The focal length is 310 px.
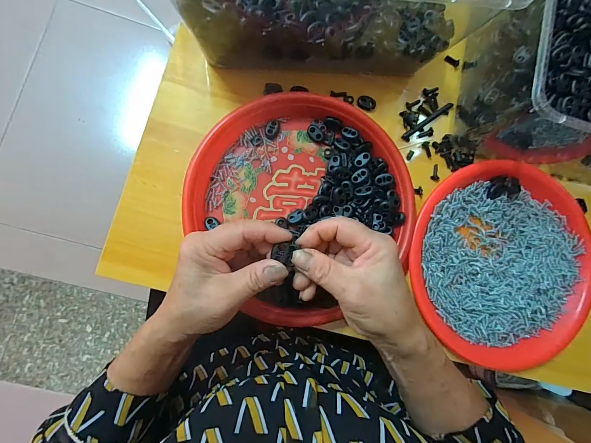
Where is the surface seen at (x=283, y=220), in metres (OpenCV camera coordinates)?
(-0.012, -0.001, 0.337)

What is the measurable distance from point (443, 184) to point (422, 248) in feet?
0.252

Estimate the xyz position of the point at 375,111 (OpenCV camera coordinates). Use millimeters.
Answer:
(98, -133, 371)

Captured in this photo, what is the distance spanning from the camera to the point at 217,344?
1.276 feet

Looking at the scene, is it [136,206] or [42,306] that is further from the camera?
[42,306]

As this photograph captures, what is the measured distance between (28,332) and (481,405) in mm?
969

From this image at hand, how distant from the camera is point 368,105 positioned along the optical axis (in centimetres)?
35.7

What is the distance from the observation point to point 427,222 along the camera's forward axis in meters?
0.342

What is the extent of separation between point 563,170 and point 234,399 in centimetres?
45.9

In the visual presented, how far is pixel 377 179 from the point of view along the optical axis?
1.103ft

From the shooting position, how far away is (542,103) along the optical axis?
22.3cm

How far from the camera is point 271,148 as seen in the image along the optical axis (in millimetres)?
345

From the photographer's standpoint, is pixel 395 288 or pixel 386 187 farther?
pixel 386 187

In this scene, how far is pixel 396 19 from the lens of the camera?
1.001 feet

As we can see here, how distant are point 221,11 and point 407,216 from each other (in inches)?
10.30

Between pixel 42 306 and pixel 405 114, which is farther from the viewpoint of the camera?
pixel 42 306

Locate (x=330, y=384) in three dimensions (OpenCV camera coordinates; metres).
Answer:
(0.033, 0.149, 0.284)

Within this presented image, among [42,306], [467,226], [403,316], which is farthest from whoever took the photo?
[42,306]

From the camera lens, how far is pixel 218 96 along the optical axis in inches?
13.65

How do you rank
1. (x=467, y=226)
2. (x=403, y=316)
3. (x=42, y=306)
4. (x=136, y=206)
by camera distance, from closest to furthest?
(x=403, y=316), (x=136, y=206), (x=467, y=226), (x=42, y=306)

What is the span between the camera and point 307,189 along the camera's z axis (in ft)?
1.136

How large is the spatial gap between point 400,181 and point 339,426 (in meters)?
0.239
